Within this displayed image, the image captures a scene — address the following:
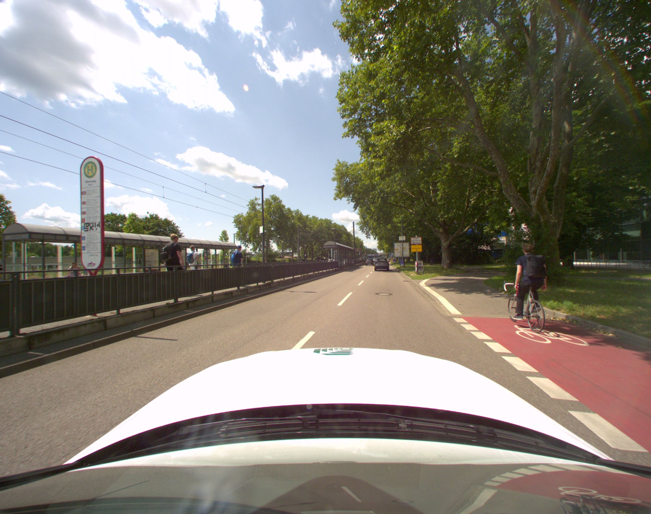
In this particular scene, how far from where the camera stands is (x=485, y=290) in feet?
34.3

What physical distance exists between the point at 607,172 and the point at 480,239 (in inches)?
1596

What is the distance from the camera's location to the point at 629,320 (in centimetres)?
522

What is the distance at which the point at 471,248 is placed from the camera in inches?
1945

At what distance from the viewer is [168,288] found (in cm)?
621

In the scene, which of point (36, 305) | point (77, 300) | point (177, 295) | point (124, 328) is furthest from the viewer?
point (177, 295)

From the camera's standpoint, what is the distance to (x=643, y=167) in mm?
9214

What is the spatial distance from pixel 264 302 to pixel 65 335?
4966mm

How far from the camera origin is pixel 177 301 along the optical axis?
6511 millimetres

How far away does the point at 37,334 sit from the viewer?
3808 millimetres

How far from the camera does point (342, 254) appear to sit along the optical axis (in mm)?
32020

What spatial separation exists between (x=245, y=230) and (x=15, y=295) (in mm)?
62530

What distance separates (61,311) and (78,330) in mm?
433

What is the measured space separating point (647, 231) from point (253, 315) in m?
46.9

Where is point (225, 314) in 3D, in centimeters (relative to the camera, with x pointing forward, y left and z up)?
(669, 286, -159)

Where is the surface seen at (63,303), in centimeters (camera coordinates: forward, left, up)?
(420, 459, -81)

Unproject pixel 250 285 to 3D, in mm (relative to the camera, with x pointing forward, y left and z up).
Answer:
(10564, 3459, -1300)

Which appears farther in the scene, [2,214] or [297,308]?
[2,214]

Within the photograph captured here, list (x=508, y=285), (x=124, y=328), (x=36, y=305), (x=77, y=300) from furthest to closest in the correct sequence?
(x=508, y=285), (x=124, y=328), (x=77, y=300), (x=36, y=305)

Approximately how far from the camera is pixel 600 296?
24.0 feet

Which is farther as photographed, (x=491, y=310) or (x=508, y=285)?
(x=491, y=310)

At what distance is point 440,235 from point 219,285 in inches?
1044
